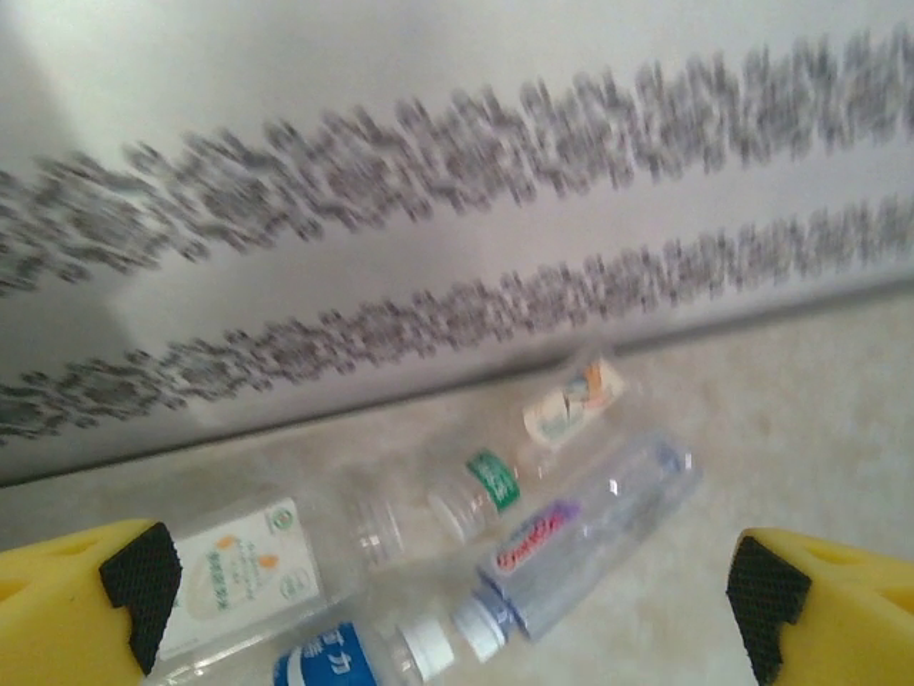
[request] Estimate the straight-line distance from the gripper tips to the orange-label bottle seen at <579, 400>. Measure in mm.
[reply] I estimate 289 millimetres.
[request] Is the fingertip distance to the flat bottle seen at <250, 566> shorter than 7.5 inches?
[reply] No.
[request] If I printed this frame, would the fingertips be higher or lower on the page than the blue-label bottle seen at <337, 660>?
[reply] In the frame, the fingertips appear higher than the blue-label bottle seen at <337, 660>.
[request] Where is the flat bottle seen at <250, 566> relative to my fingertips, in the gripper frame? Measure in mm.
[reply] You'd move 115 millimetres left, 181 millimetres down and 162 millimetres forward.
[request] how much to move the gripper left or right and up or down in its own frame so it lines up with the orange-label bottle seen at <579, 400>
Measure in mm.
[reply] Move 84 millimetres right and 122 millimetres down.
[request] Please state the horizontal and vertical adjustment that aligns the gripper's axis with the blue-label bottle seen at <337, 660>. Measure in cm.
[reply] Go 5.7 centimetres left and 19.5 centimetres down.
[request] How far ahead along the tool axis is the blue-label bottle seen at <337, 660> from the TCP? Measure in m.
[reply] Around 0.115 metres forward.
